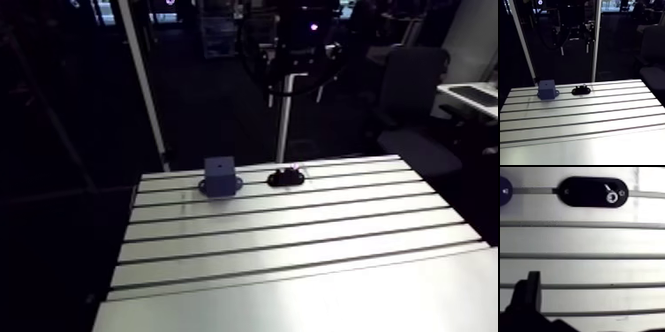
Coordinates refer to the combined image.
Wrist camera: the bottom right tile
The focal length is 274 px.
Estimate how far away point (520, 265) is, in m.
0.426
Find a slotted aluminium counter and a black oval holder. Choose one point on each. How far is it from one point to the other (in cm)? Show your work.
Slotted aluminium counter: pixel (572, 241), depth ≈ 42.0 cm
Black oval holder: pixel (580, 190), depth ≈ 39.2 cm
Difference in the image plane ≈ 7.4 cm
Depth difference = 42.0 - 39.2 = 2.8 cm
Straight-line distance = sqrt(difference in the image plane^2 + depth difference^2) = sqrt(7.4^2 + 2.8^2) = 7.9 cm
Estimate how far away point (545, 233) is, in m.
0.416
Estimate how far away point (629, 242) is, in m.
0.424
